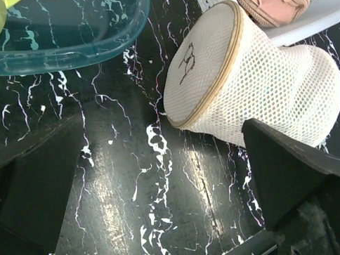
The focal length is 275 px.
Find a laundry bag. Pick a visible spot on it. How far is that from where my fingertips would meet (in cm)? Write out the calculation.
Where the fingertips would meet: pixel (164, 124), depth ≈ 14.9 cm
Laundry bag: pixel (251, 83), depth ≈ 27.1 cm
Ahead = object depth - fingertip depth = 27.1 - 14.9 = 12.2 cm
Right of the fingertips ≈ 8.5 cm
Down from the fingertips ≈ -2.5 cm
Straight-line distance = √(ahead² + right² + down²) = √(12.2² + 8.5² + (-2.5)²) = 15.1 cm
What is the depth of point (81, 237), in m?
0.310
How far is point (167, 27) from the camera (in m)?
0.418
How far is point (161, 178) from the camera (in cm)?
36.5
